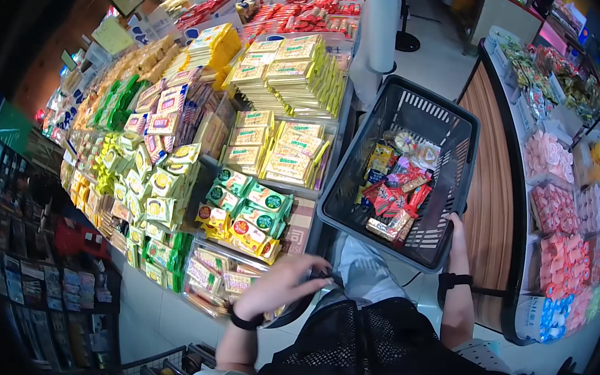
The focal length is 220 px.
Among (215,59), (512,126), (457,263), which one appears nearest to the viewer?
(457,263)

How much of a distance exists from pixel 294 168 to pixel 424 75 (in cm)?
194.4

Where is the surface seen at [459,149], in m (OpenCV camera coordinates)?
(0.471, -0.110, 0.512)

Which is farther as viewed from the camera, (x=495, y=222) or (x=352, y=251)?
(x=495, y=222)

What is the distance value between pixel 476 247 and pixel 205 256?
1147 millimetres

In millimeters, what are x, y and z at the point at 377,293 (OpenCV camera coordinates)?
(190, 269, 477)

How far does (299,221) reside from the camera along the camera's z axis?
53.5 centimetres

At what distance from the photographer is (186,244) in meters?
0.549

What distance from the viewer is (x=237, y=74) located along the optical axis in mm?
547

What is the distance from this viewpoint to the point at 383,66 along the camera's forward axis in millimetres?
480

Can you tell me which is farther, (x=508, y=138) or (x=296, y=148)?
(x=508, y=138)

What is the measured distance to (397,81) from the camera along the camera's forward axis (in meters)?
0.535

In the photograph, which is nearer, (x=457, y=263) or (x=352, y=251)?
(x=457, y=263)

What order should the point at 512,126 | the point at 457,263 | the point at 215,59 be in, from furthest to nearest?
the point at 512,126
the point at 215,59
the point at 457,263

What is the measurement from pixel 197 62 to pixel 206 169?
34.6 cm

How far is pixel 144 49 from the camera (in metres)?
0.580

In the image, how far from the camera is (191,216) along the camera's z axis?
56.0 cm

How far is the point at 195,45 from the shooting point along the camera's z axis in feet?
1.671

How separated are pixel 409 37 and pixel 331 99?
2.086m

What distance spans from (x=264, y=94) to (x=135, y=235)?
1.983 ft

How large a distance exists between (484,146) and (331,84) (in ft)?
3.125

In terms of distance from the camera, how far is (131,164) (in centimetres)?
46.0

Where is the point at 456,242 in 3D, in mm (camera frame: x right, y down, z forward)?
(345, 125, 382)
